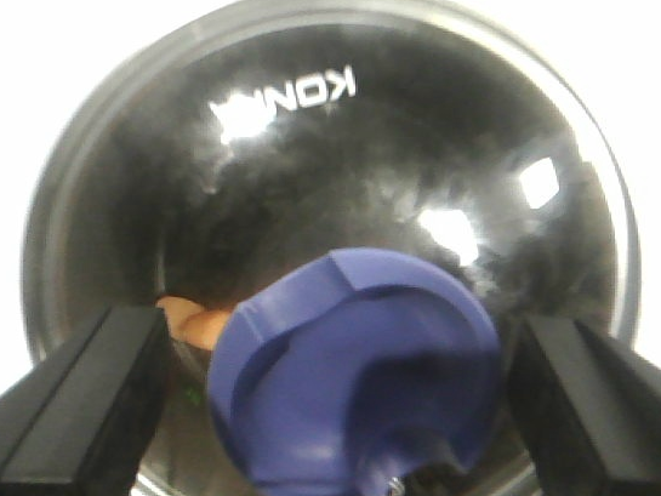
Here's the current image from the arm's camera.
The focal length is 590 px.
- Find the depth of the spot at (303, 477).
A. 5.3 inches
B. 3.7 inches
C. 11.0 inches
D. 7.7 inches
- A
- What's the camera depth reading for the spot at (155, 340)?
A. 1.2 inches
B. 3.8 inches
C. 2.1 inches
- B
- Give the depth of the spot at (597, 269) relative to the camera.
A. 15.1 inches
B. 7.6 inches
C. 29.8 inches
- B
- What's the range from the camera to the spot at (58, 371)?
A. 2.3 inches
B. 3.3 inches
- B
